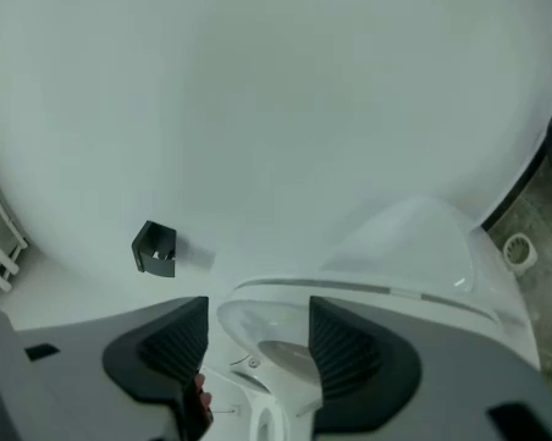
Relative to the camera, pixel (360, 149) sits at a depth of three hundred thirty-seven millimetres.
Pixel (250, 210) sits four hundred fifty-two millimetres from the camera.
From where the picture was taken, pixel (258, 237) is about five hundred eighteen millimetres away.
